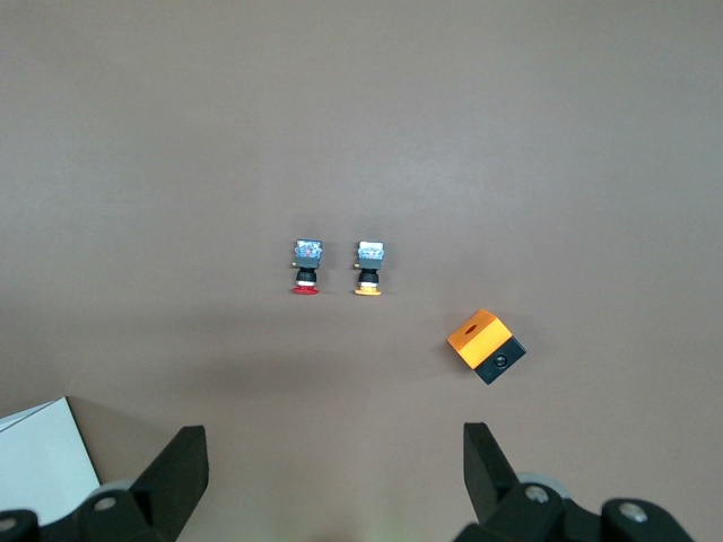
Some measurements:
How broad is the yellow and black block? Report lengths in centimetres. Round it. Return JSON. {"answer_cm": 9}
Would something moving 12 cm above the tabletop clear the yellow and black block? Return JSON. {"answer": true}
